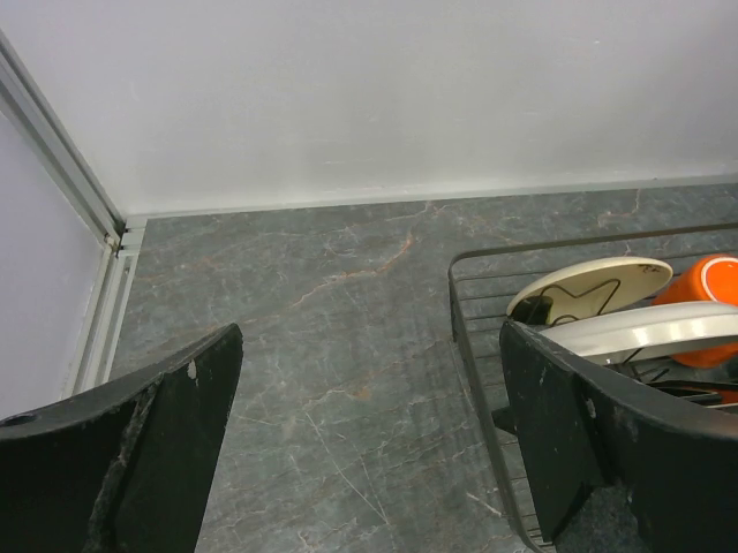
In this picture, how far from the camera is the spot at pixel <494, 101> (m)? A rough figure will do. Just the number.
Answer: 0.54
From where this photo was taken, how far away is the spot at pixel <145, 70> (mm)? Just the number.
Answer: 461
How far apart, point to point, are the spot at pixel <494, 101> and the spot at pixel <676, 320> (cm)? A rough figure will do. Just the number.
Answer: 34
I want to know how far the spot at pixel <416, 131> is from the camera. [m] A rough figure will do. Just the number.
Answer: 0.56
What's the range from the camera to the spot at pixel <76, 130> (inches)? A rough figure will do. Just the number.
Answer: 20
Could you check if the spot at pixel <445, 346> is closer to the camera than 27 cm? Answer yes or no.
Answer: no
